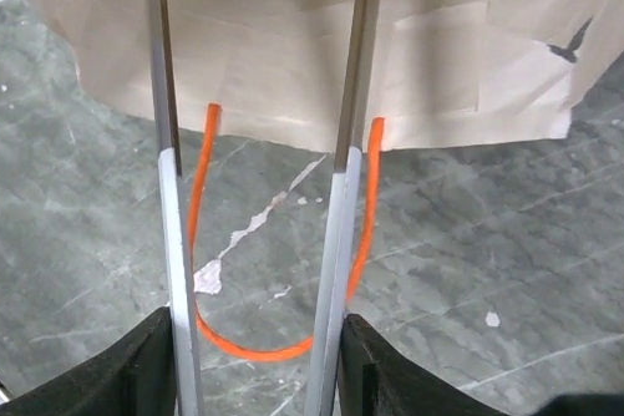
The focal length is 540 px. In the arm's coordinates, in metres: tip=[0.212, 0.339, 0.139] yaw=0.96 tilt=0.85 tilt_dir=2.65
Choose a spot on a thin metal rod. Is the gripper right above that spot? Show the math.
Thin metal rod: pixel (186, 324)
Where the gripper would land: (307, 285)
Error right in the image ≈ -0.016 m
Error up in the image ≈ 0.002 m
Image right, in the arm's axes = (cos(yaw), sin(yaw)) = (cos(0.96), sin(0.96)) = (0.574, 0.819)
Image up, in the arm's axes = (-sin(yaw), cos(yaw)) = (-0.819, 0.574)
Move = error right × image right + error up × image up = -0.016 × (0.574, 0.819) + 0.002 × (-0.819, 0.574) = (-0.011, -0.012) m
New position = tip + move = (0.212, 0.339) + (-0.011, -0.012) = (0.201, 0.327) m
Length of the move = √((-0.011)² + (-0.012)²) = 0.016 m
Lined up (within 0.02 m)? 0.016 < 0.02, so yes
